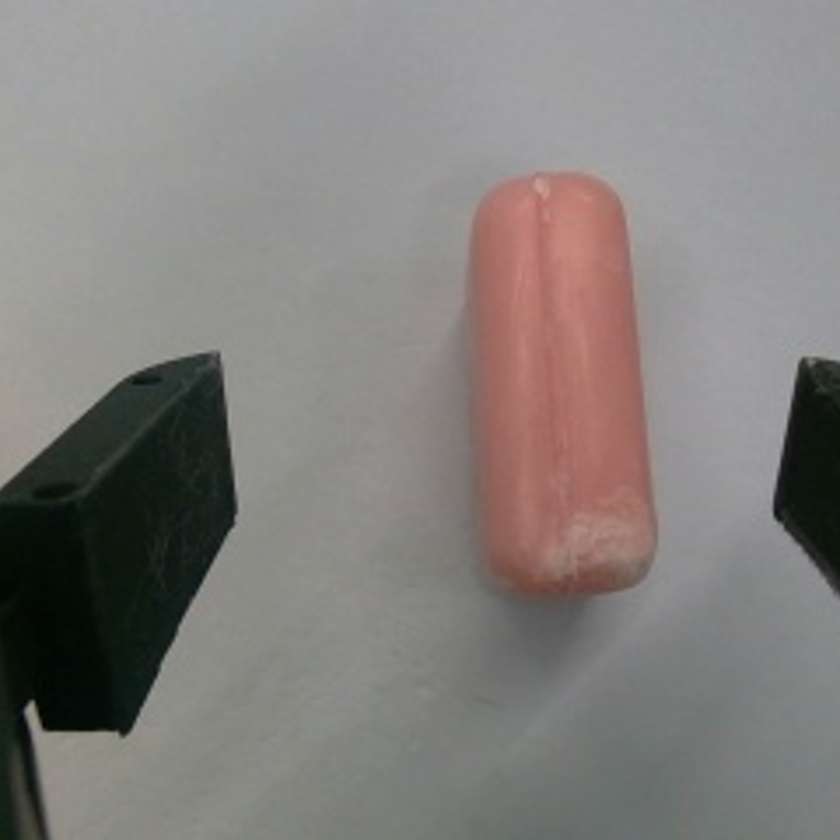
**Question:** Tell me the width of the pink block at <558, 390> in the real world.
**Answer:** Around 29 millimeters across.

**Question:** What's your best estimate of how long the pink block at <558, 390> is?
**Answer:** Looks like 76 millimeters.

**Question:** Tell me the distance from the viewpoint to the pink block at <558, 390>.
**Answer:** Depth: 130 millimeters.

